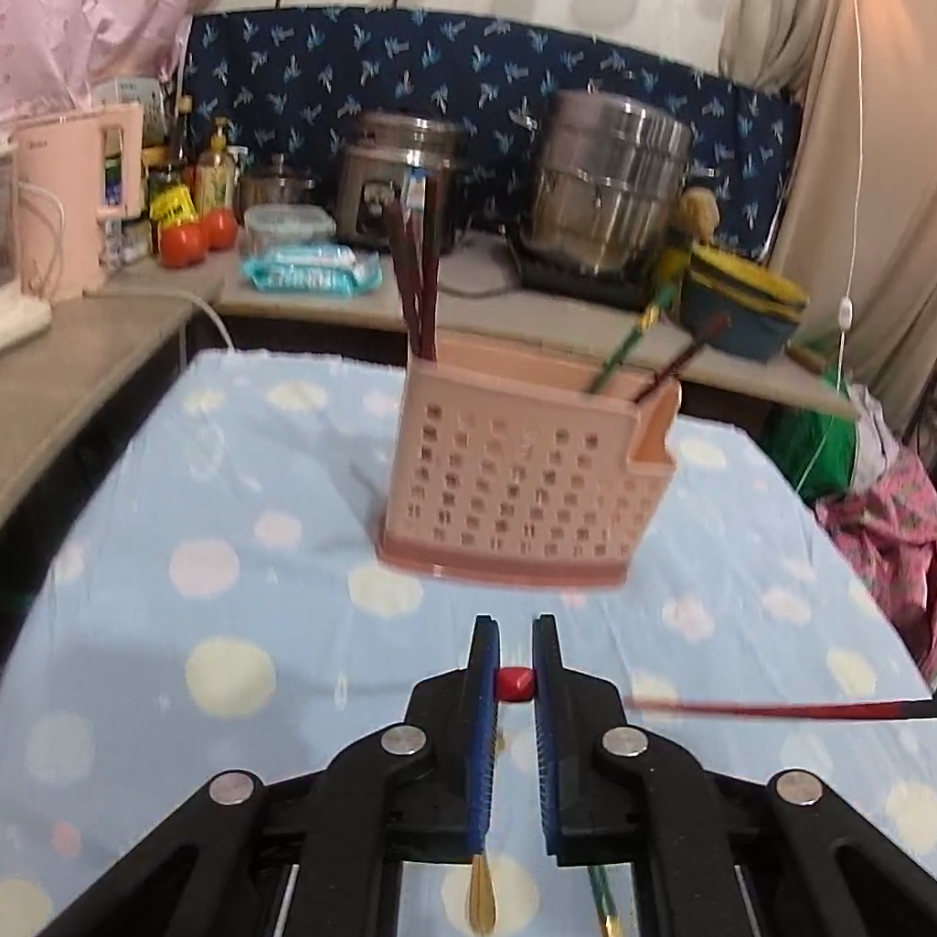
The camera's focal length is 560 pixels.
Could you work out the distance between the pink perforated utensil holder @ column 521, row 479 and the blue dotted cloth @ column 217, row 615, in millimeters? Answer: Approx. 205 mm
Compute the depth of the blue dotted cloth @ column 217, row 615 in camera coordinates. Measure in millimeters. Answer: Approx. 298 mm
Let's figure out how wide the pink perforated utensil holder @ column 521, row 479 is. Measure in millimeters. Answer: Approx. 178 mm
